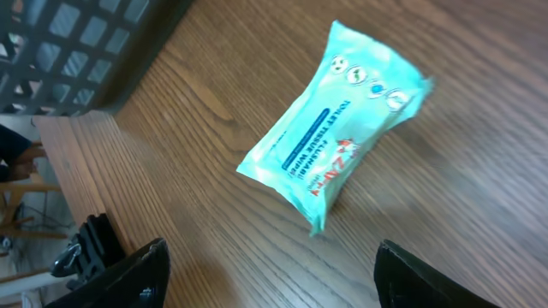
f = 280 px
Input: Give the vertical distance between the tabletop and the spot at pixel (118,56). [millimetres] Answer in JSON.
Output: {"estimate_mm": 46}
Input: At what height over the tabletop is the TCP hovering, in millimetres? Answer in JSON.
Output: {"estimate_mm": 119}
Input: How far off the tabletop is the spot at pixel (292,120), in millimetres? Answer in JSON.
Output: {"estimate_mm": 34}
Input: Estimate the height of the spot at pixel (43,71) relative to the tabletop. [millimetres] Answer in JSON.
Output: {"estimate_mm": 97}
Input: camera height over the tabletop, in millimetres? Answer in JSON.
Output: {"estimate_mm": 204}
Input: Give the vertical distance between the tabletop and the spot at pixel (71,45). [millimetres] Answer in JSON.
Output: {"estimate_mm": 88}
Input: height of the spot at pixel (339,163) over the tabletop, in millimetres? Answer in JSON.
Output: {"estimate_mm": 34}
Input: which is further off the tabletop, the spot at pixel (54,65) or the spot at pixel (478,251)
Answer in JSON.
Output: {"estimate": "spot at pixel (54,65)"}
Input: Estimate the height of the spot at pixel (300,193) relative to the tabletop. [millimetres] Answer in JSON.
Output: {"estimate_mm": 31}
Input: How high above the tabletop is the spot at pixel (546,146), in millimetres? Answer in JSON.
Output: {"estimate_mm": 0}
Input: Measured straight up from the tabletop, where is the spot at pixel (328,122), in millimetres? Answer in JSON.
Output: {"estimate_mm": 35}
